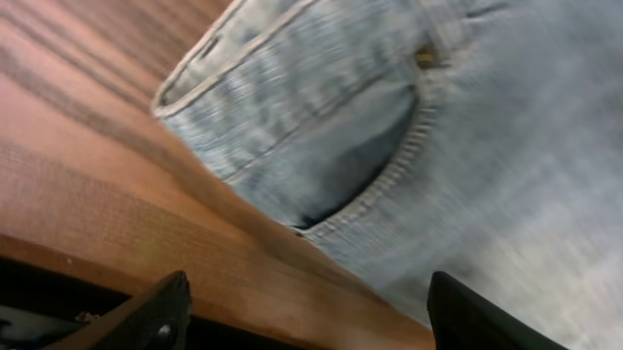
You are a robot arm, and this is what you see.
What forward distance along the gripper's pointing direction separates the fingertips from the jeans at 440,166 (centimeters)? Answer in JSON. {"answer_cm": 8.4}
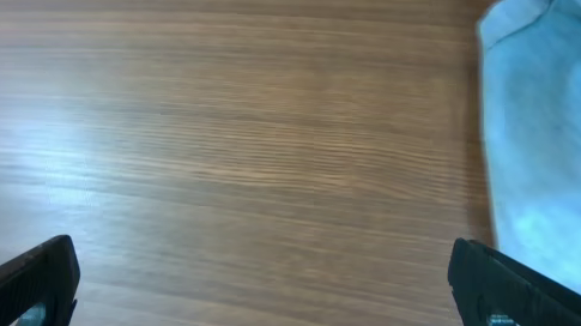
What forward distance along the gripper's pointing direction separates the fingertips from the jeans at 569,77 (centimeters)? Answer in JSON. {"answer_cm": 15.4}
